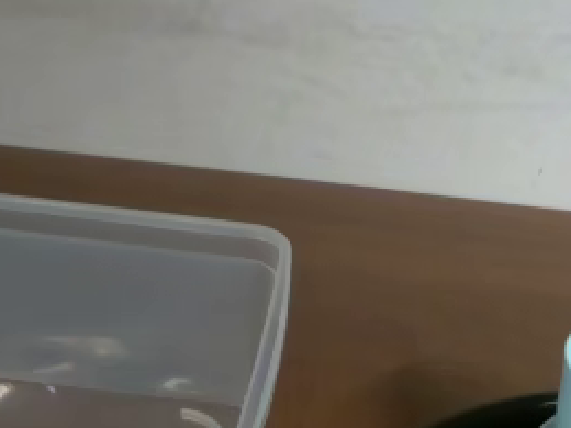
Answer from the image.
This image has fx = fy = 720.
estimated 3D distance, the surface at column 442, row 332 to the surface at column 233, row 400 - 14.6 centimeters
Euclidean distance the surface at column 218, row 314 to the surface at column 438, row 279 - 20.3 centimeters
the surface at column 218, row 314 depth (from camera) - 34.8 centimeters
nearest pick (the surface at column 438, row 279, the surface at column 400, row 224) - the surface at column 438, row 279
